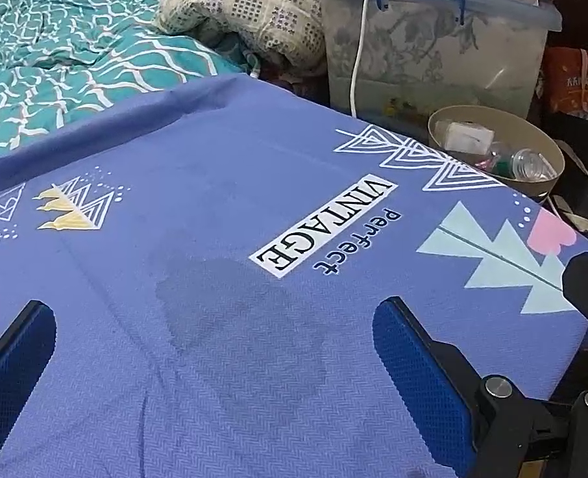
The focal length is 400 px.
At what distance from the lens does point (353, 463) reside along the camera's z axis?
0.192 metres

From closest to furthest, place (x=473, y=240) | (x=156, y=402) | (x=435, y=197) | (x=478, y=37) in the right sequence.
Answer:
(x=156, y=402)
(x=473, y=240)
(x=435, y=197)
(x=478, y=37)

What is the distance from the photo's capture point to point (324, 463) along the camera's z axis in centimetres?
19.2

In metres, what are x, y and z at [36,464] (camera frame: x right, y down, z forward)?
(-0.142, 0.141, 0.171)

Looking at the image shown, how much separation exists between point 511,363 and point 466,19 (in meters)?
0.510

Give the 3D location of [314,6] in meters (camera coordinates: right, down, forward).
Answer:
(0.056, -0.443, 0.675)

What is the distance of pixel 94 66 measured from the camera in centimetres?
81.6

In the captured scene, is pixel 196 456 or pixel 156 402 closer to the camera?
pixel 196 456

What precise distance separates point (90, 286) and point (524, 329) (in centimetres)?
33.5

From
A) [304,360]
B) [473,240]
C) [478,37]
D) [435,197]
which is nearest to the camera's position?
[304,360]

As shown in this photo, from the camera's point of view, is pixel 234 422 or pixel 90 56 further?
pixel 90 56

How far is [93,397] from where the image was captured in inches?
8.40

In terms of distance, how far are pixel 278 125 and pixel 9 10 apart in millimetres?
1877

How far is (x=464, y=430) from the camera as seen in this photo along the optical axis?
6.9cm

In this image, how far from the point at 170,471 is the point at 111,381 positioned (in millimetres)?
74

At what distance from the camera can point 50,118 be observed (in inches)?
21.19

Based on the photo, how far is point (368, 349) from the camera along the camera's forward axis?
248 millimetres

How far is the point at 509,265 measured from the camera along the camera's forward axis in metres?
0.296

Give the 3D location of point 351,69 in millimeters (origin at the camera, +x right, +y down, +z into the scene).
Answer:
(115, -306, 683)

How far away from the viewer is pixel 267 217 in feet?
1.160

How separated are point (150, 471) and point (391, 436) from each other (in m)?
0.133

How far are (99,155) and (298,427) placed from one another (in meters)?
0.432

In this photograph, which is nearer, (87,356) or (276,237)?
(87,356)
